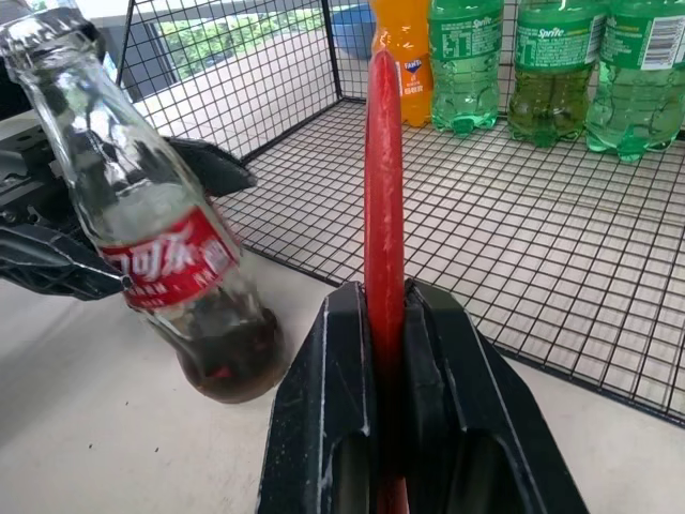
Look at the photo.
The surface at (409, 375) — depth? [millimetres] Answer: 63 mm
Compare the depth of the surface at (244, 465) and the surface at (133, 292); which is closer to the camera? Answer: the surface at (133, 292)
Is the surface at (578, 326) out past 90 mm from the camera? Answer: yes
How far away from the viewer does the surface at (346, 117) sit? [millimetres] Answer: 458 mm
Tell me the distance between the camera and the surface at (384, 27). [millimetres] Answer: 360 mm
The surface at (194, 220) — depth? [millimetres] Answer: 172 mm
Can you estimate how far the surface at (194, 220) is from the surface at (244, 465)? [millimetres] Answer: 119 mm
